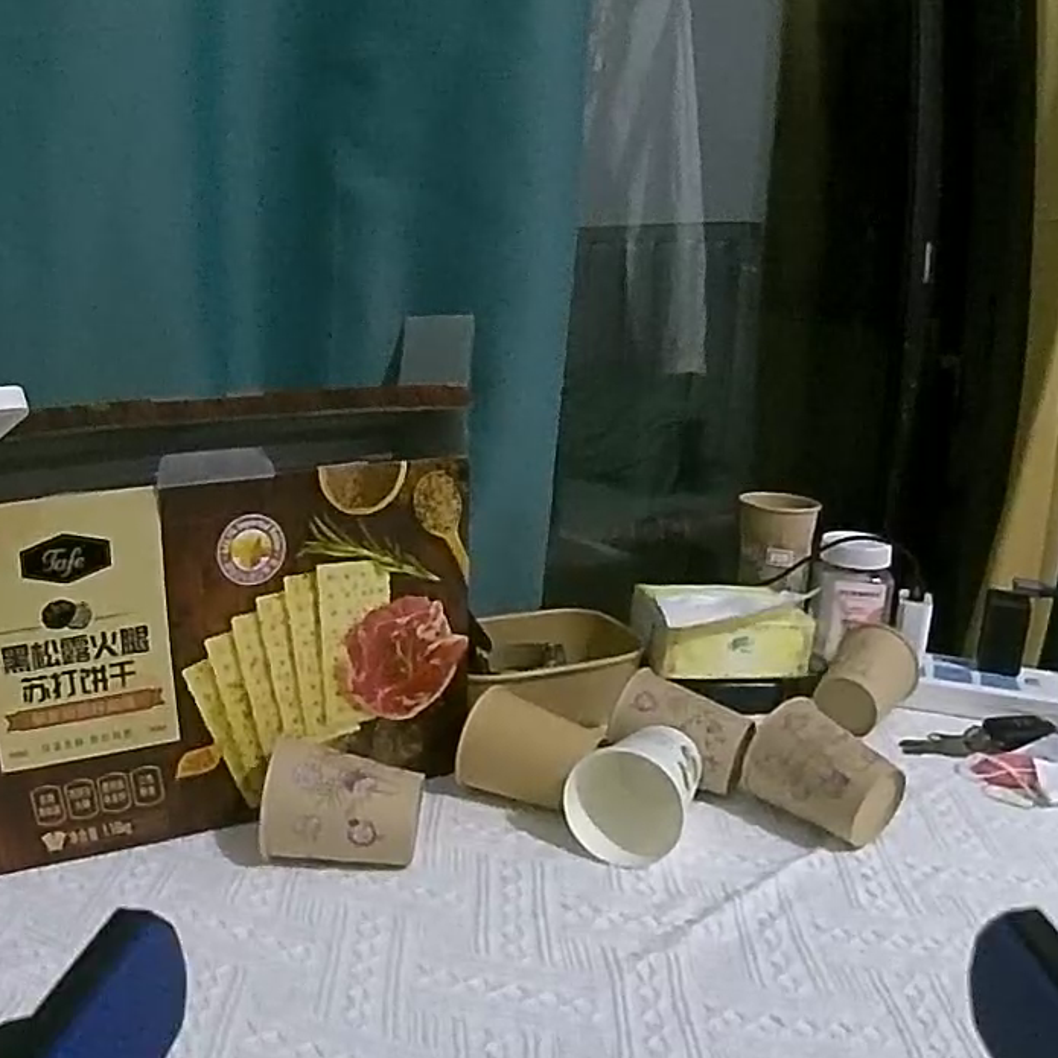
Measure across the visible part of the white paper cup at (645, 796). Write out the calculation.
Actual span ≈ 7.2 cm
Edges: (569, 771), (687, 811)
Span in pixels = sqrt((687 - 569)^2 + (811 - 771)^2) = 125 px
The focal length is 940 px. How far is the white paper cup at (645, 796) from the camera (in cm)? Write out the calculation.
Distance = focal length * actual span / span in pixels = 940 * 7.2 / 125 = 54.1 cm
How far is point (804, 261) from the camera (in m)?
1.338
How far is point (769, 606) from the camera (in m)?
0.711
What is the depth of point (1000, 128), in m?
1.078
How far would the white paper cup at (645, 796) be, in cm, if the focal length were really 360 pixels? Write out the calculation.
Distance = focal length * actual span / span in pixels = 360 * 7.2 / 125 = 20.7 cm
